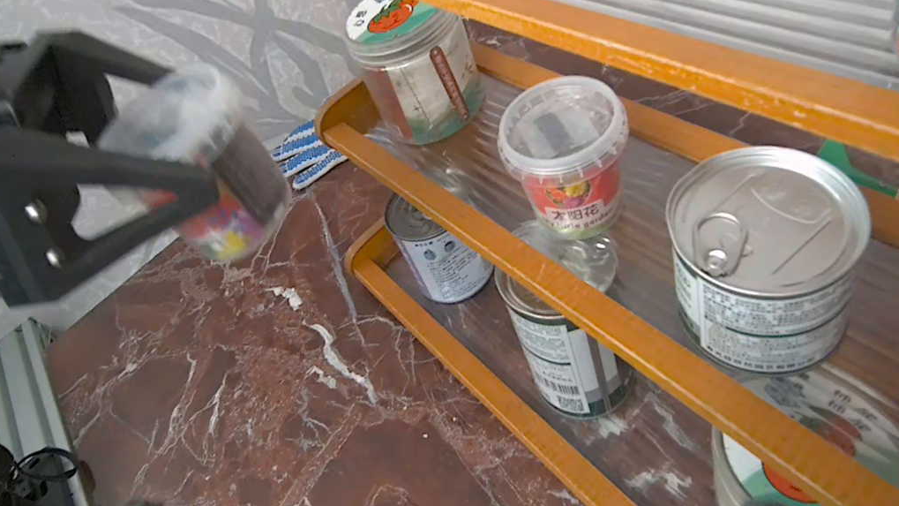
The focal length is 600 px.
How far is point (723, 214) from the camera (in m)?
0.259
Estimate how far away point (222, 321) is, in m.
0.624
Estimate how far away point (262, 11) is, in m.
0.794
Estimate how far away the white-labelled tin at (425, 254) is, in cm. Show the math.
Physical span ~ 9.8 cm
Endpoints: (386, 226), (476, 292)
Span in pixels = sqrt((476 - 386)**2 + (292 - 226)**2) = 112 px
Distance = focal length * physical span / span in pixels = 600 * 9.8 / 112 = 52.5 cm
